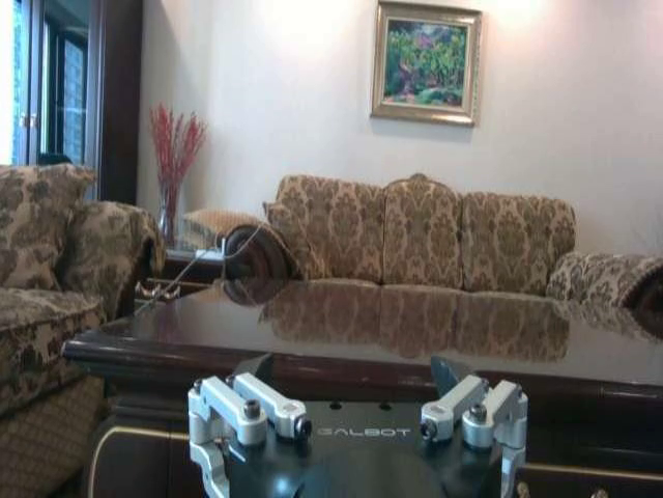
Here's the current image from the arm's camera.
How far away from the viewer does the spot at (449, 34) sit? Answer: around 2.530 m
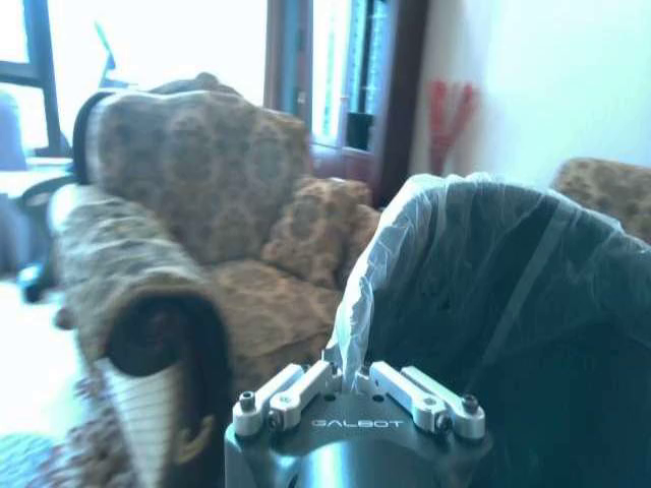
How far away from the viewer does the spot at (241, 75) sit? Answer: around 3.518 m
